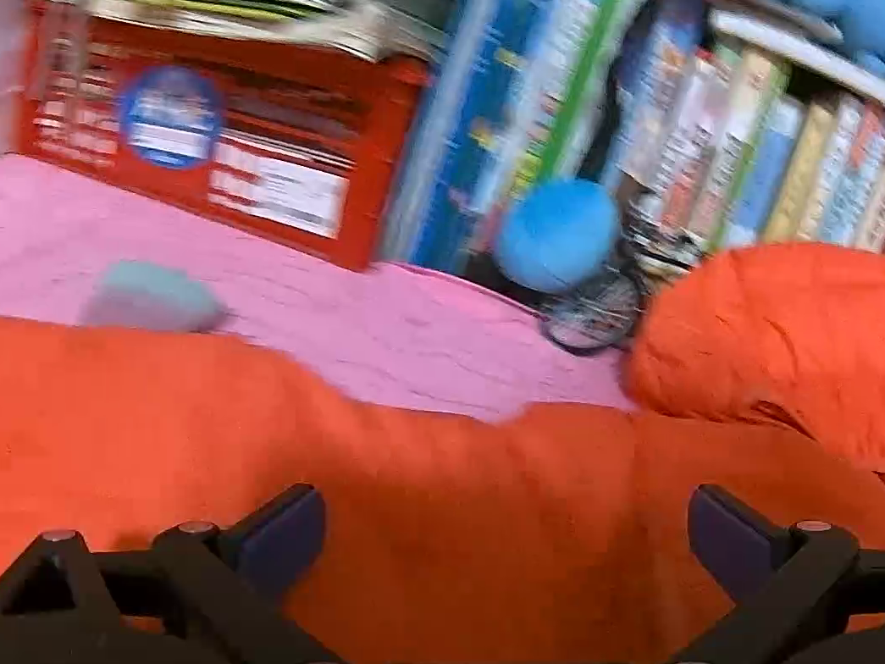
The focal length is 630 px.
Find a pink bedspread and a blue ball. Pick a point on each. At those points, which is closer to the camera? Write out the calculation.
Pink bedspread: at (11, 235), depth ≈ 30.3 cm
Blue ball: at (556, 235), depth ≈ 36.7 cm
Comparison: 30.3 < 36.7
Closer: pink bedspread
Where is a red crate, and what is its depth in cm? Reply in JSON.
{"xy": [284, 146], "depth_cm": 38.2}
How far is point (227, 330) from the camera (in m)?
0.29
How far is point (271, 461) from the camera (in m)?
0.17
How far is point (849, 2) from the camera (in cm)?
35.0
